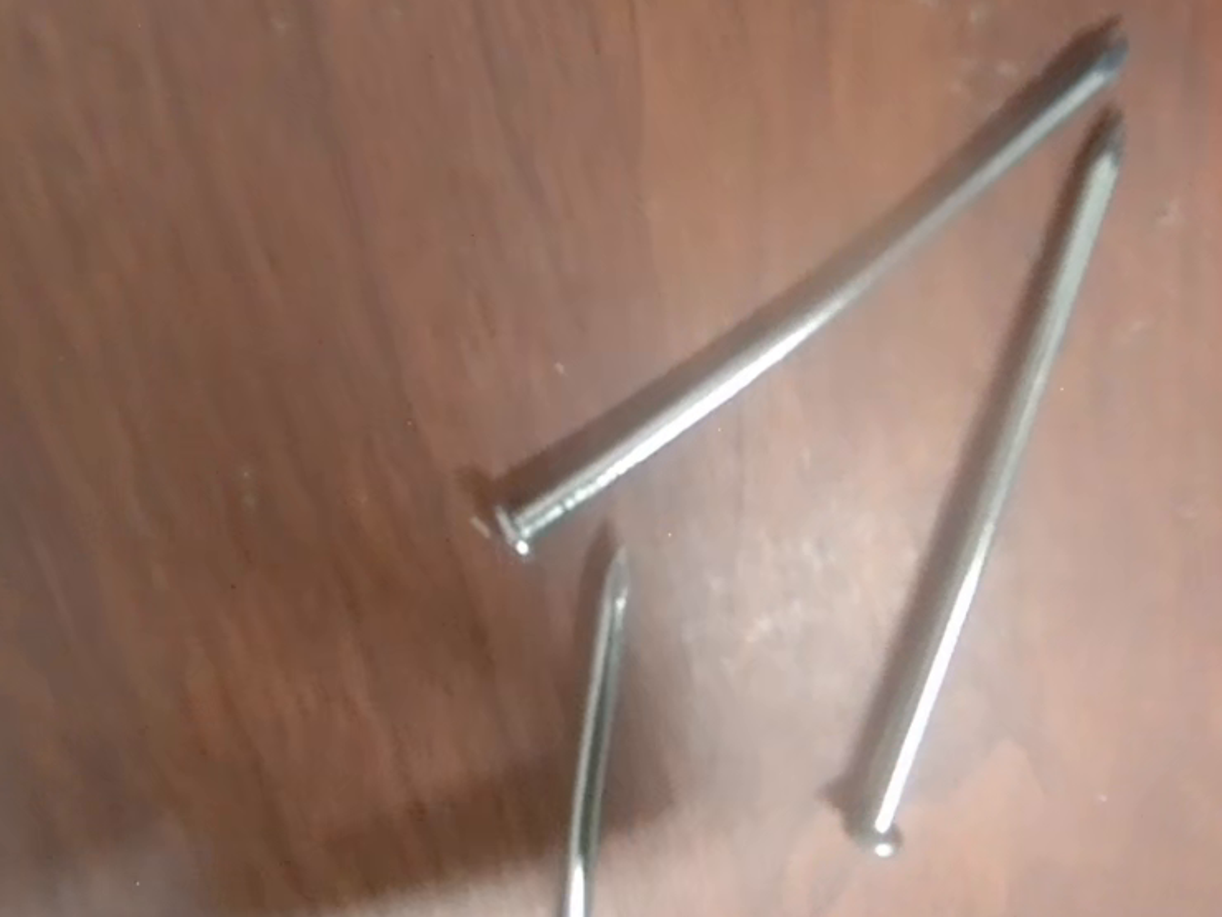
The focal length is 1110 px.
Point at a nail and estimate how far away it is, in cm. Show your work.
Location: (626, 437)
Opposite edges: (494, 531), (1126, 49)
Apparent size = sqrt((1126 - 494)^2 + (531 - 49)^2) = 795 px
Real size: about 7.4 cm
Depth = focal length * real size / apparent size = 1110 * 7.4 / 795 = 10.3 cm
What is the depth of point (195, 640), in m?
0.102
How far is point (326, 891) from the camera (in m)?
0.110
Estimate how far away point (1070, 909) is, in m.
0.130
